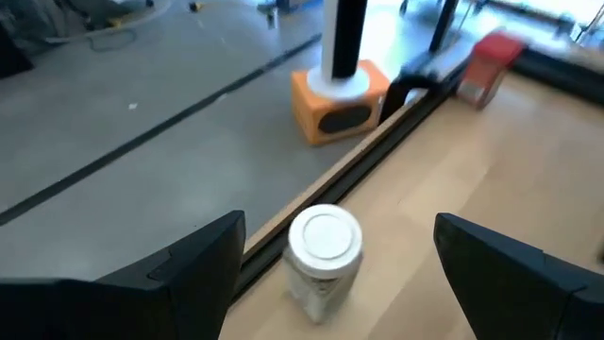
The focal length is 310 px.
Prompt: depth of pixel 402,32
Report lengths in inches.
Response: Looks like 90.6 inches.

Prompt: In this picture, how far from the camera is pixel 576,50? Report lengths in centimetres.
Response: Maybe 49.8 centimetres.

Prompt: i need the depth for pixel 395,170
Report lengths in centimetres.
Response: Depth: 35.6 centimetres.

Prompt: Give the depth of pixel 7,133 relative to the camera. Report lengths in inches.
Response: Pixel 7,133 sits about 63.6 inches away.

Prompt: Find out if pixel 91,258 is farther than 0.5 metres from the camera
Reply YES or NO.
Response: YES

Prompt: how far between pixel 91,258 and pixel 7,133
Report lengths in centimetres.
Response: Somewhere around 102.9 centimetres.

